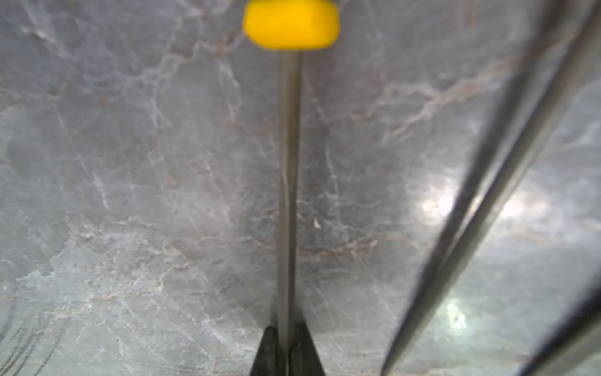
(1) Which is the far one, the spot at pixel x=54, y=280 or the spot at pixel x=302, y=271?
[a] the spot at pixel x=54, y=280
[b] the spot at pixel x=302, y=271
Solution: a
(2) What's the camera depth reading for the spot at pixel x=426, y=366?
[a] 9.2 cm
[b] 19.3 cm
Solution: a
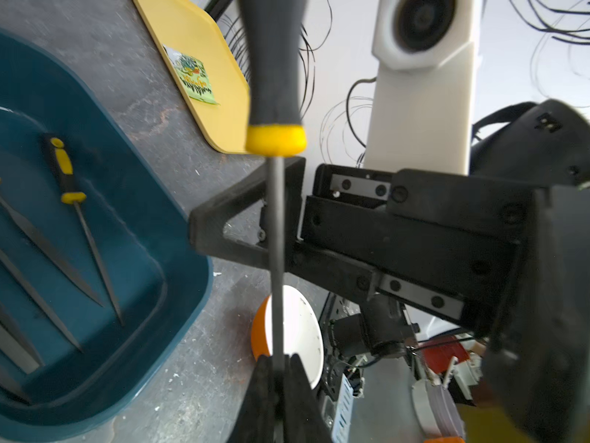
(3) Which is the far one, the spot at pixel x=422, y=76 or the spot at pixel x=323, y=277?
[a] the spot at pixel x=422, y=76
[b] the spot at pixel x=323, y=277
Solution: b
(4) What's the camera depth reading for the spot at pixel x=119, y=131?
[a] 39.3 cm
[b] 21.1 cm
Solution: b
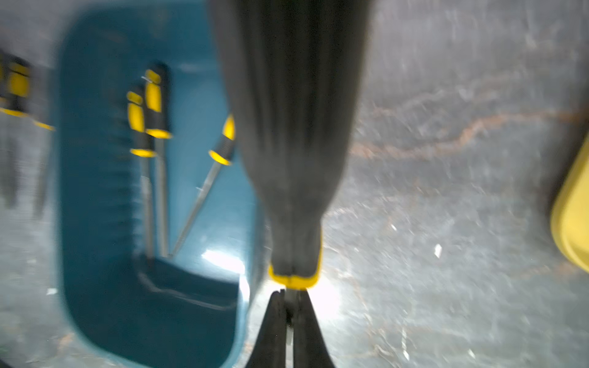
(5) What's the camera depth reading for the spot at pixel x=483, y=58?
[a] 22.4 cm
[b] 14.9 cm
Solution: b
